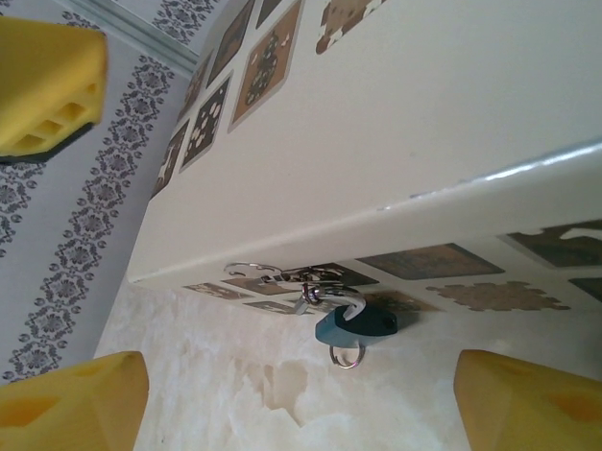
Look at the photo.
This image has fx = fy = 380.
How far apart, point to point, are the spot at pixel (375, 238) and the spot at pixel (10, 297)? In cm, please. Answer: 72.1cm.
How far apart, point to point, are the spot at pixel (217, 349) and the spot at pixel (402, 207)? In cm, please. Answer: 24.0cm.
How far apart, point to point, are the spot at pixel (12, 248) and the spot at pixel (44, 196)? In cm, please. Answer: 9.6cm.
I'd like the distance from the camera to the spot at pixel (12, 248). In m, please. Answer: 0.599m.
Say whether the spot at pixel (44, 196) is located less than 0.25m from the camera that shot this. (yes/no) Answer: No.
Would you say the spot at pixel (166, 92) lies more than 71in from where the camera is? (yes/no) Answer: No.
